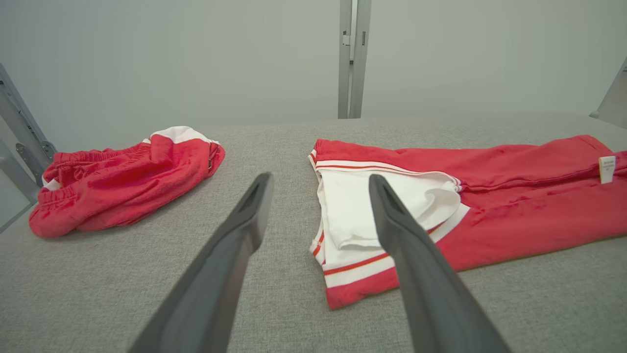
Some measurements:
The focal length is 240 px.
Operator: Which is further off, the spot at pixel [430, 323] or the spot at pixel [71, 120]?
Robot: The spot at pixel [71, 120].
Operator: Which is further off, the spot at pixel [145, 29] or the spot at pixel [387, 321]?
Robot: The spot at pixel [145, 29].
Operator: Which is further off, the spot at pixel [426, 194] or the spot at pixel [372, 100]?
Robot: The spot at pixel [372, 100].
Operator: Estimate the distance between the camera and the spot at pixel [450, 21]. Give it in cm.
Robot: 66.6 centimeters.
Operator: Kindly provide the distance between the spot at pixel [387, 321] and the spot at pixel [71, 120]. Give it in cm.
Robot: 104.3 centimeters.
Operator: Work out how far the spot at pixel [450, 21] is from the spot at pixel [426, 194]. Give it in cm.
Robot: 68.9 centimeters.
